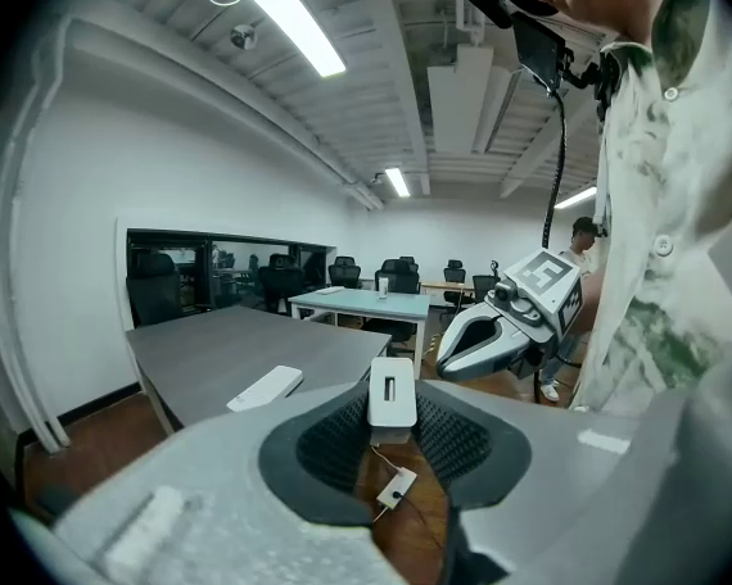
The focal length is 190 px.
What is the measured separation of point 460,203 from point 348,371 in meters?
4.033

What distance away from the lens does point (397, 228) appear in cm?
400.2

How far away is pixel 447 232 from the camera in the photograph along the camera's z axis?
3.620 meters

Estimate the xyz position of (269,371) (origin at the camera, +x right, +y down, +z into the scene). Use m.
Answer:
(-0.296, 0.238, 0.540)

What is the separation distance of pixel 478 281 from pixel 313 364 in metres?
2.409

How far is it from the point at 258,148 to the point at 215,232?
44.02 inches

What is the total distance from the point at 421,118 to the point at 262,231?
2263 mm

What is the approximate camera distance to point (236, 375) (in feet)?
1.636

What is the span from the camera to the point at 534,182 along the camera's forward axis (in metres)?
2.548

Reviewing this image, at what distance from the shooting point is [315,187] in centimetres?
292.5

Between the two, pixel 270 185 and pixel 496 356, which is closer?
pixel 496 356

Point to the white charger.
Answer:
[393,385]

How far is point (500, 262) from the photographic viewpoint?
3.283 meters

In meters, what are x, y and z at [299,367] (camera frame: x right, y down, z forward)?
(-0.212, 0.237, 0.583)

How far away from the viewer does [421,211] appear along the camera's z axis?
376.2cm

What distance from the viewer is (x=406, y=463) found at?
0.823 meters

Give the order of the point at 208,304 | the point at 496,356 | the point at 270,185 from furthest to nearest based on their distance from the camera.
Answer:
the point at 270,185
the point at 208,304
the point at 496,356

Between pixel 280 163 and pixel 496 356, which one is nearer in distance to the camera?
pixel 496 356
